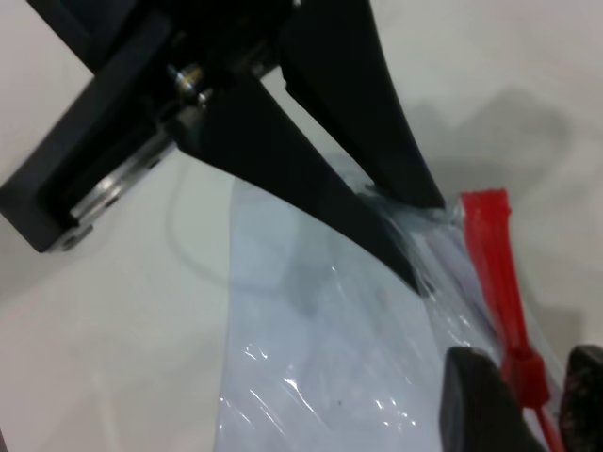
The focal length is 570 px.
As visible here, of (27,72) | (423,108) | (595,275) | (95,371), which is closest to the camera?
(595,275)

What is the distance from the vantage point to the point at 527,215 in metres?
0.267

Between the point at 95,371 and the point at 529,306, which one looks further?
the point at 95,371

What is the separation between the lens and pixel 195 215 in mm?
355

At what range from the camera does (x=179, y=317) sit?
13.37 inches

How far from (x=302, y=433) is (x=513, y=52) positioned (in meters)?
0.220

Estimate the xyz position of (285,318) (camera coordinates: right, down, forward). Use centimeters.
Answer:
(-0.6, 4.8, 30.8)

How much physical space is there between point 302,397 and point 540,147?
0.554 feet

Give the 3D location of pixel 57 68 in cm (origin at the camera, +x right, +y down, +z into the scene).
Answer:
(-18.9, -12.9, 46.0)

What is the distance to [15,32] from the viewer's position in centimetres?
49.9

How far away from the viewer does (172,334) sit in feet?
1.110

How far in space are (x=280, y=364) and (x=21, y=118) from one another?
0.312 metres

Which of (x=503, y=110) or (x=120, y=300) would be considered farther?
(x=120, y=300)

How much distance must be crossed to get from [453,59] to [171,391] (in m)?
0.240

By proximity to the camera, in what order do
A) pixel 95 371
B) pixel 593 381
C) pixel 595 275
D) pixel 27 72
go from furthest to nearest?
pixel 27 72, pixel 95 371, pixel 595 275, pixel 593 381

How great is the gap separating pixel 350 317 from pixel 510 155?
4.39 inches

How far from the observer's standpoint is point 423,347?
272 mm

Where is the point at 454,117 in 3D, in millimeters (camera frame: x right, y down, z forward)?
(81, -59, 296)

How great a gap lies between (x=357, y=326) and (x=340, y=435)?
53mm

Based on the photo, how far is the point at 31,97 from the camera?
0.466 metres

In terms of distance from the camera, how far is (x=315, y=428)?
28.7 centimetres

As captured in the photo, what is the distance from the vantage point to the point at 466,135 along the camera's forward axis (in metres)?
0.291
